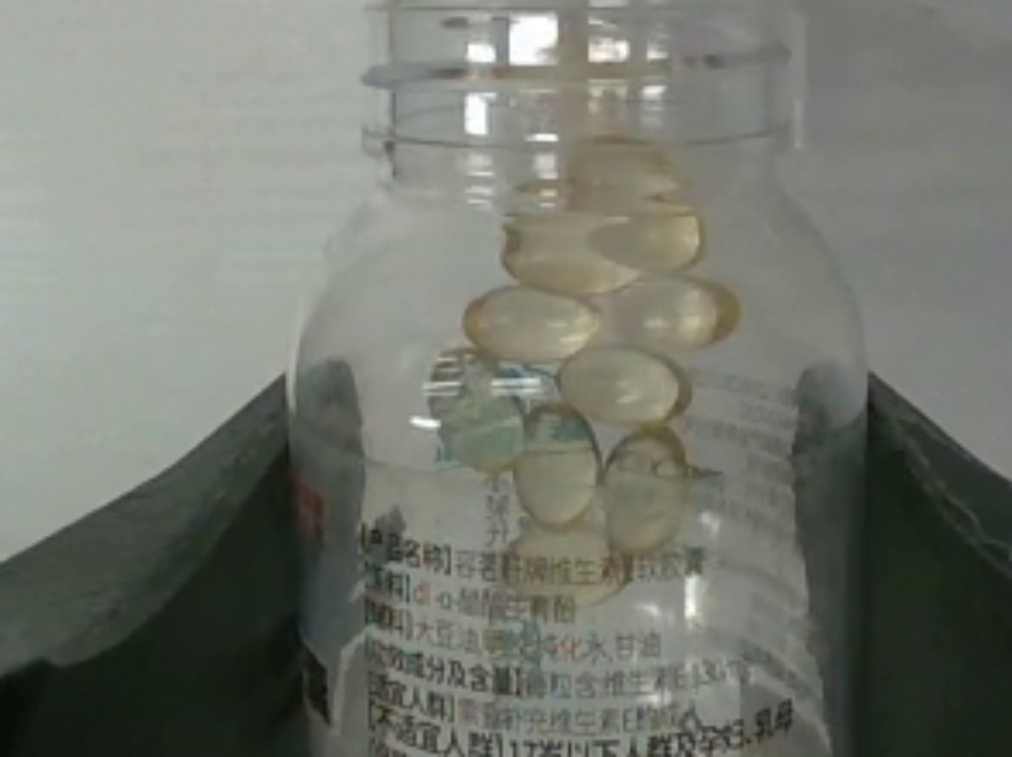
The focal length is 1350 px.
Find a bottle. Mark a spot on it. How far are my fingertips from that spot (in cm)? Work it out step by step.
Where the fingertips would meet: pixel (585, 387), depth: about 14.9 cm
Bottle: pixel (576, 387), depth: about 10.1 cm
Ahead = object depth - fingertip depth = 10.1 - 14.9 = -4.8 cm
Right of the fingertips: about 0.0 cm
Down from the fingertips: about -0.5 cm
Straight-line distance = sqrt(ahead^2 + right^2 + down^2) = sqrt((-4.8)^2 + 0.0^2 + (-0.5)^2) = 4.8 cm
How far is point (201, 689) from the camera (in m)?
0.09
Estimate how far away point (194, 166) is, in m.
0.20
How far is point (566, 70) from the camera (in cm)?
10.2
